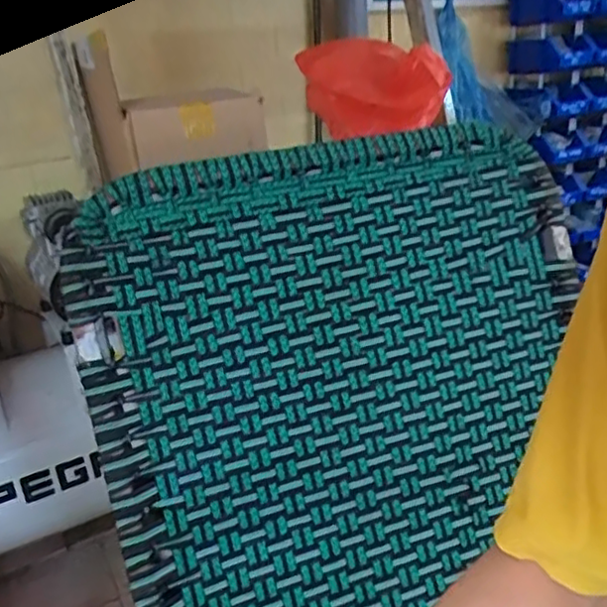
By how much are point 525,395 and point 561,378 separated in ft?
1.787

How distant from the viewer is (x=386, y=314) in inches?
31.43

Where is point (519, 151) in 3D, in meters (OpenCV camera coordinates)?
(0.293, -0.207, 0.879)

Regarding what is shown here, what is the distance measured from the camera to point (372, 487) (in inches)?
30.53

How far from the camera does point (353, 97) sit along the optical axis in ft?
3.404

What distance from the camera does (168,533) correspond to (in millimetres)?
701

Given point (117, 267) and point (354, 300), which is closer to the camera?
point (117, 267)

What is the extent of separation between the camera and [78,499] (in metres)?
1.201

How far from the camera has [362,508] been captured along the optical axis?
76.9 centimetres

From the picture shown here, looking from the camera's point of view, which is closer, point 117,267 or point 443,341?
point 117,267

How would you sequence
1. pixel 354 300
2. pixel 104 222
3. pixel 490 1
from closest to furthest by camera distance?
pixel 104 222
pixel 354 300
pixel 490 1

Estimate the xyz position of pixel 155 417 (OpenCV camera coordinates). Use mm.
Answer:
(-163, 125, 711)

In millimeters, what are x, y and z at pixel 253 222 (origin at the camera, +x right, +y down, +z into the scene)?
(-59, -95, 763)

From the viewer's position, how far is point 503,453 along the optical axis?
82.9 cm

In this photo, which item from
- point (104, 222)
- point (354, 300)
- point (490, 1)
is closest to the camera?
point (104, 222)

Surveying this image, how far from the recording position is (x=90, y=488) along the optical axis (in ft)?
3.935

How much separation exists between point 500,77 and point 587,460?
5.940ft

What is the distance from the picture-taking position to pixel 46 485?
45.12 inches

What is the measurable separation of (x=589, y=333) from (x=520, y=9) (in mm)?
1791

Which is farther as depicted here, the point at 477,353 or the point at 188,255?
the point at 477,353

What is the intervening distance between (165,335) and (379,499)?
321 mm

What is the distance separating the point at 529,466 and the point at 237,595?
0.474 metres

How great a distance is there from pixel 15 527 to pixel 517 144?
3.440ft
